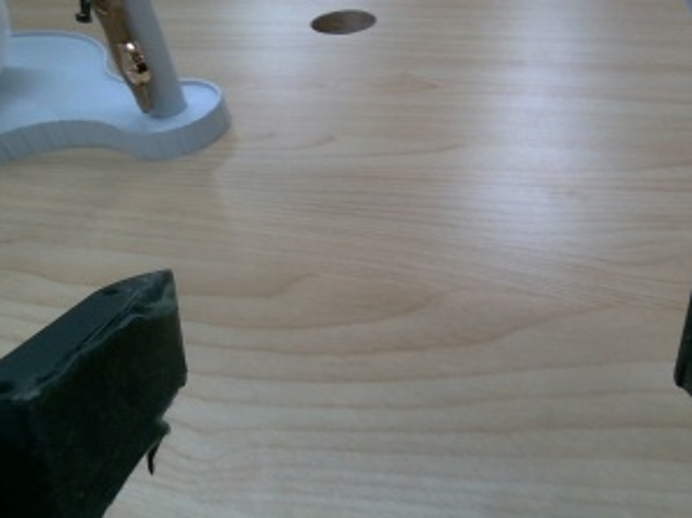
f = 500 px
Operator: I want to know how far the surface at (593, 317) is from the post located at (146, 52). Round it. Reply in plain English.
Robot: approx 23 cm
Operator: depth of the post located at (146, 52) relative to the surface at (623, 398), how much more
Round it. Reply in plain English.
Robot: Looks like 10 cm.
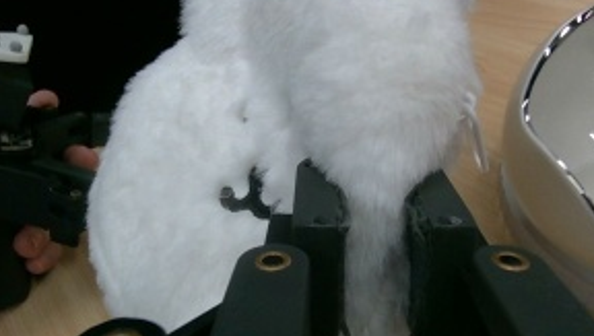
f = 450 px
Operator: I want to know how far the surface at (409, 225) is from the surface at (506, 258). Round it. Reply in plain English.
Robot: approx 2 cm
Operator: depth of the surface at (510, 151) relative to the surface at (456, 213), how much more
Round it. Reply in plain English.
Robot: Looks like 13 cm.
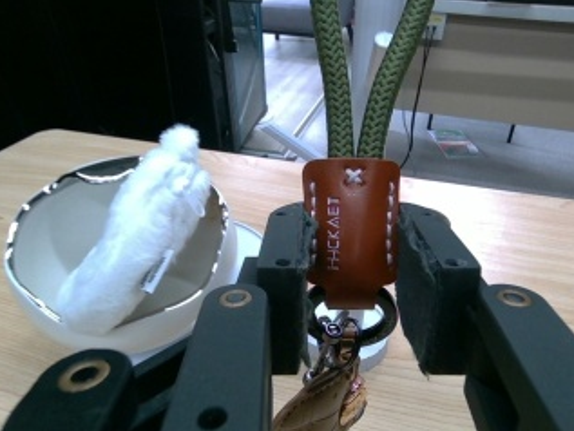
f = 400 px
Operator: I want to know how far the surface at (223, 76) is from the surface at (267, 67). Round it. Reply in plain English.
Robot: approx 143 cm
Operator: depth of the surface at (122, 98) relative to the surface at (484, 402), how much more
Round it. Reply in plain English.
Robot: Looks like 133 cm.
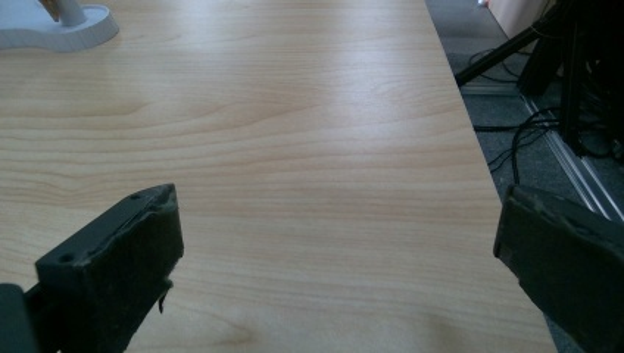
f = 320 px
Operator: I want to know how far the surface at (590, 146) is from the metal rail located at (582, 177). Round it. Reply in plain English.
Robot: approx 16 cm
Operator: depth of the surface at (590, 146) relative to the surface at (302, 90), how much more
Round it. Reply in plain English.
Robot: Looks like 85 cm.
